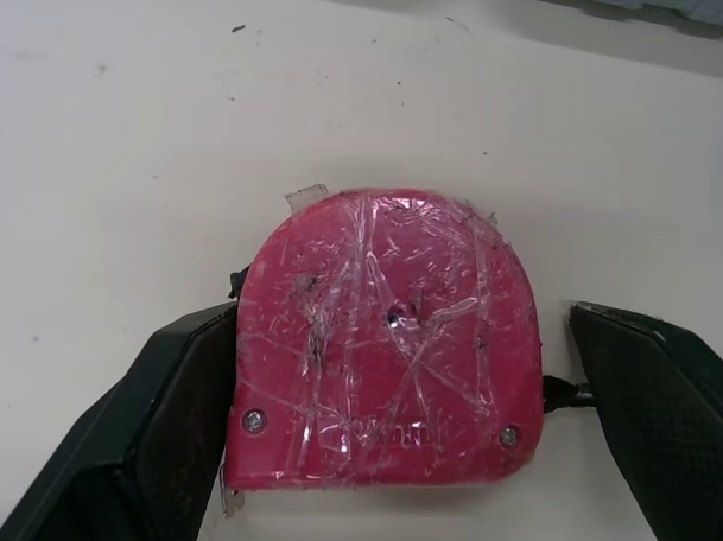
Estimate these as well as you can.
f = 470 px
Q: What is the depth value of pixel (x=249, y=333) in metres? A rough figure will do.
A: 0.08 m.
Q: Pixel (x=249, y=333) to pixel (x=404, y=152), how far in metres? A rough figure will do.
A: 0.06 m.
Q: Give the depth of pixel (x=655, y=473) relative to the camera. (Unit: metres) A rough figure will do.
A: 0.07 m.
